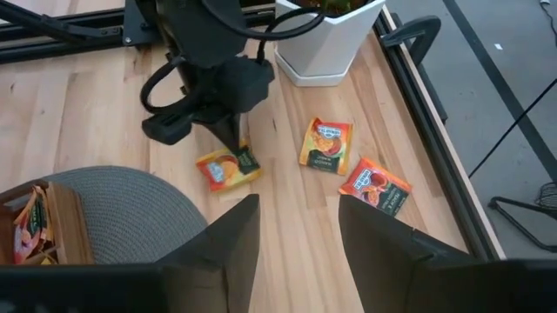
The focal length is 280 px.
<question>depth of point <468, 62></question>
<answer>1501 mm.</answer>
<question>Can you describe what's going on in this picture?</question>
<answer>A dark robotic gripper with cables hangs over a light wooden table, close to one of several small colorful packets. A round gray woven mat with an open box of packets sits on the left, and a potted plant stands near the top. Dark gripper fingers also show at the bottom edge, and a gray floor is visible on the right.</answer>
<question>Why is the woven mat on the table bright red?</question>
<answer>It's actually gray, not red.</answer>
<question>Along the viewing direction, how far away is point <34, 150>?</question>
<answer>410 mm.</answer>
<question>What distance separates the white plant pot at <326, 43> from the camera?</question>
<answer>352 mm.</answer>
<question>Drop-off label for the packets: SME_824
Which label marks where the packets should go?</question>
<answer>The packets should go to the spot labeled SME_824.</answer>
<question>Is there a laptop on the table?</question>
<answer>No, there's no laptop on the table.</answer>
